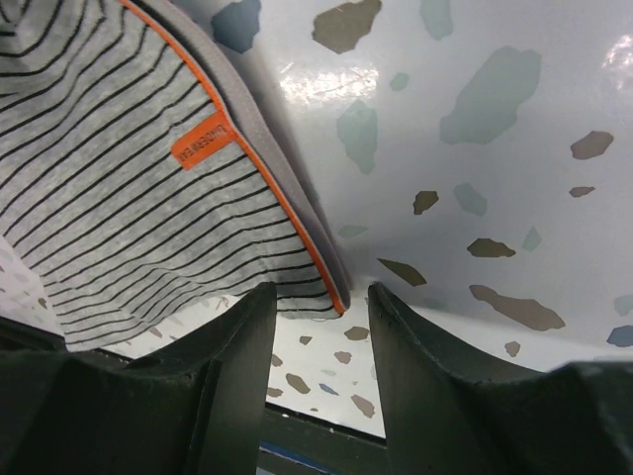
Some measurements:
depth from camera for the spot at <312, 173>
It's about 5.1 inches away.
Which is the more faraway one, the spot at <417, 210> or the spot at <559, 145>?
The more distant is the spot at <417, 210>.
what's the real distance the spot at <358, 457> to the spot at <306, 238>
They're about 7.3 inches apart.
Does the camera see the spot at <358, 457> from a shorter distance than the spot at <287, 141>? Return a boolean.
False
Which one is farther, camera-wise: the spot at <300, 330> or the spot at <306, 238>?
The spot at <300, 330> is further.
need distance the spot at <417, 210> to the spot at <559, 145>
Roughly 1.6 inches.
